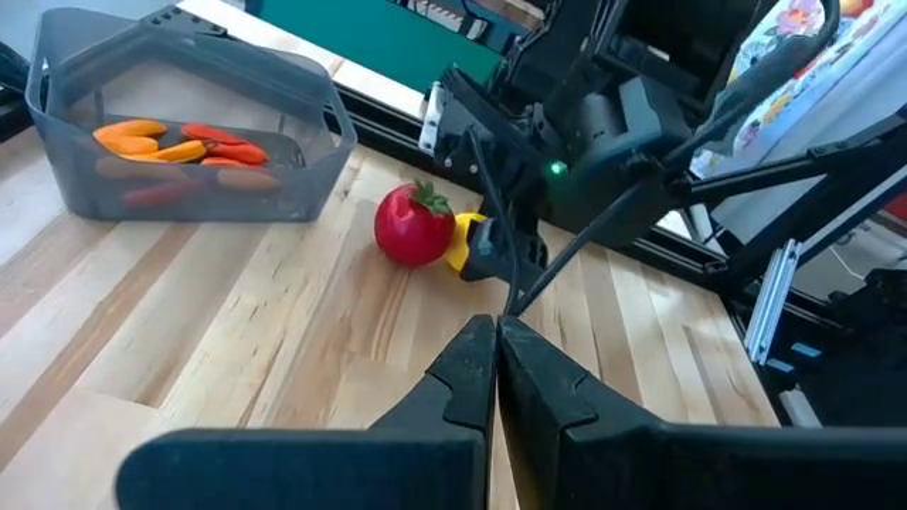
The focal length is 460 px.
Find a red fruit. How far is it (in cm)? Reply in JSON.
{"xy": [414, 217], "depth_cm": 36.9}
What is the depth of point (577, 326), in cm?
44.4
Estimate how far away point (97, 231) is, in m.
0.304
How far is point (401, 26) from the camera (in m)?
1.318
